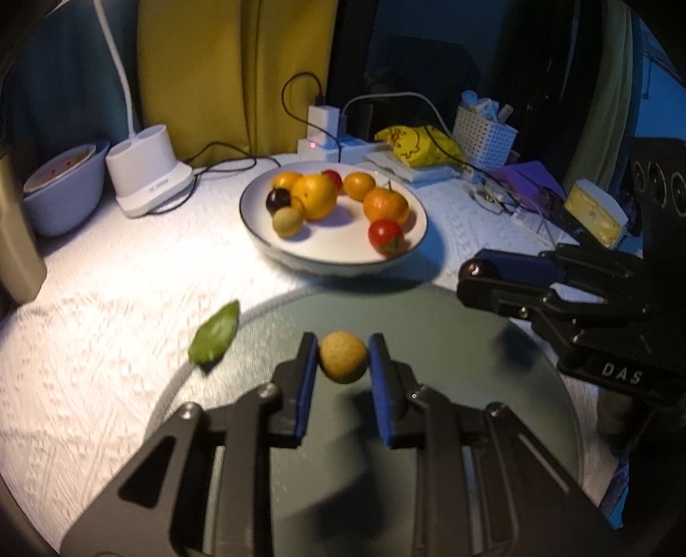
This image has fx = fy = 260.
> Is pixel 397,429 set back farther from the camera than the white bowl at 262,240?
No.
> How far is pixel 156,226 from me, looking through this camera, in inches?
Around 8.8in.
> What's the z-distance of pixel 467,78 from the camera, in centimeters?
That's 50.7cm.
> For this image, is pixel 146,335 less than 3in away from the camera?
No.
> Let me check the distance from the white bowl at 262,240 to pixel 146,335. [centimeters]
About 11.2cm, straight-line.
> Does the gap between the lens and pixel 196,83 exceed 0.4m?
No.
